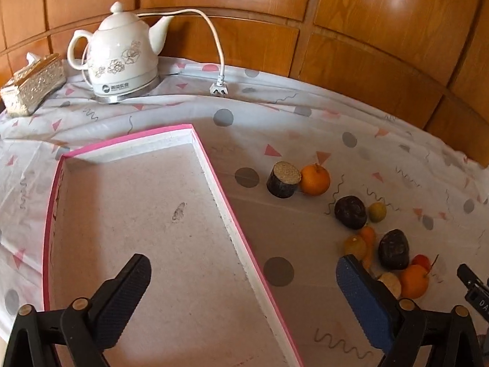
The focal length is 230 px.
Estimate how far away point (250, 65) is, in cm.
44.6
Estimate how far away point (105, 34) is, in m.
0.277
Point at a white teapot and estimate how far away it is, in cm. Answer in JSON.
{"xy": [123, 49], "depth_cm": 30.0}
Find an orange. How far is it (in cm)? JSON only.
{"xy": [316, 181], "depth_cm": 25.5}
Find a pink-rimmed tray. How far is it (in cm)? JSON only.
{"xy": [205, 341], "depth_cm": 15.0}
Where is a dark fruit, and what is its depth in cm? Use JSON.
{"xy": [351, 212], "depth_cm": 24.0}
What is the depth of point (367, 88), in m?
0.422
